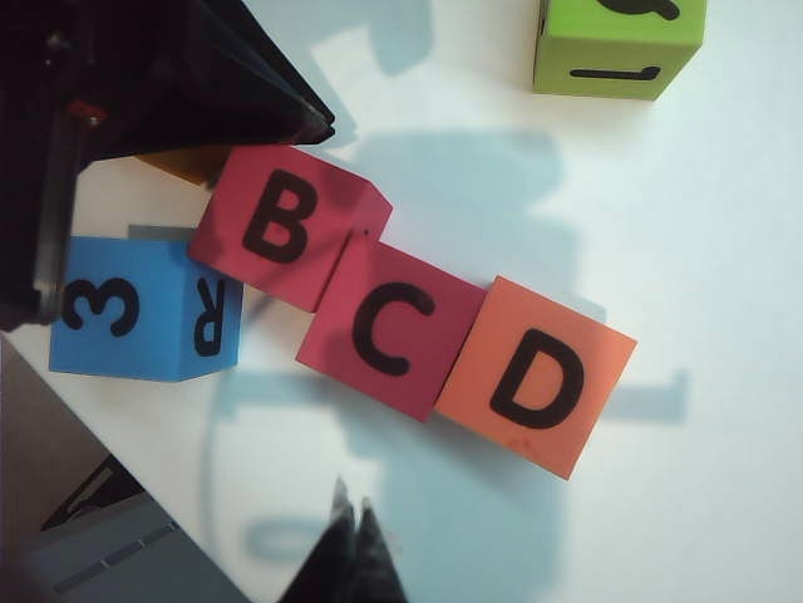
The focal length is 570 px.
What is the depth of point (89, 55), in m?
0.118
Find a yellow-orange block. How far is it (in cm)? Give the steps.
Location: (536, 371)
Edge pixels: (466, 342), (602, 410)
Apparent size = √((602 - 466)² + (410 - 342)²) = 152 px
Physical size ≈ 4.9 cm
Distance from the camera = focal length × physical size / apparent size = 570 × 4.9 / 152 = 18.4 cm
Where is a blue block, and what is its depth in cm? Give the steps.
Location: (152, 314)
Edge pixels: (141, 377), (153, 241)
Apparent size = √((153 - 141)² + (377 - 241)²) = 137 px
Physical size ≈ 4.8 cm
Distance from the camera = focal length × physical size / apparent size = 570 × 4.8 / 137 = 20.0 cm
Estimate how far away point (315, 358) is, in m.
0.198
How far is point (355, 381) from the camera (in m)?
0.196
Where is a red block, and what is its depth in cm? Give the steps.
Location: (282, 214)
Edge pixels: (263, 290), (321, 160)
Apparent size = √((321 - 263)² + (290 - 160)²) = 142 px
Physical size ≈ 4.9 cm
Distance from the camera = focal length × physical size / apparent size = 570 × 4.9 / 142 = 19.7 cm
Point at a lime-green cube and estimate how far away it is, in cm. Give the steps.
Location: (622, 49)
Edge pixels: (537, 50), (695, 50)
Apparent size = 695 - 537 = 158 px
Physical size ≈ 5.1 cm
Distance from the camera = focal length × physical size / apparent size = 570 × 5.1 / 158 = 18.4 cm
